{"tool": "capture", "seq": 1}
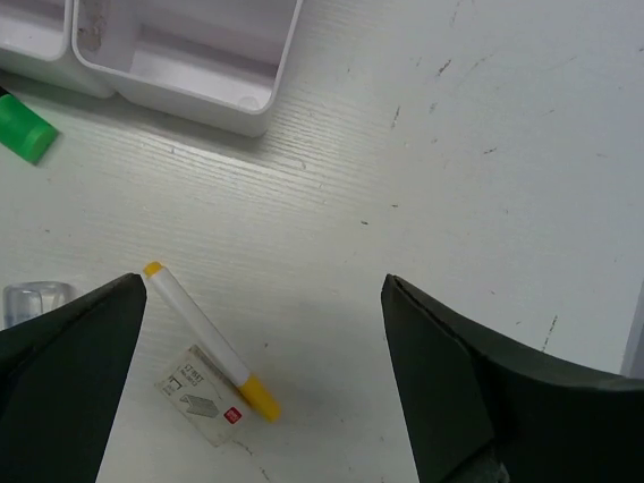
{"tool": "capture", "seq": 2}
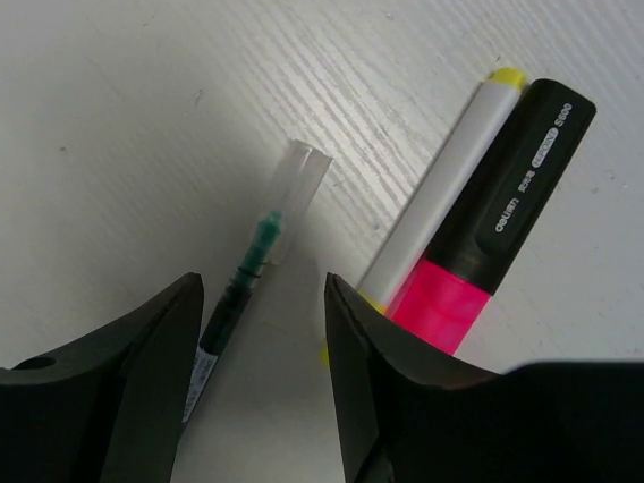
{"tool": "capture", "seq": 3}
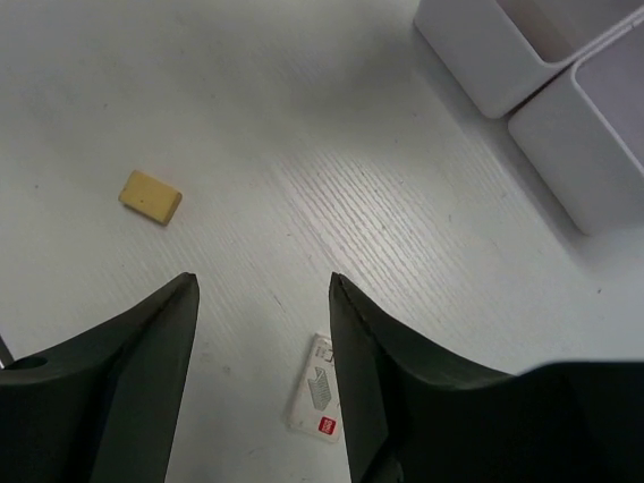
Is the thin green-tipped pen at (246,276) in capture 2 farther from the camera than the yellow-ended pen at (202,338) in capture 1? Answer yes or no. no
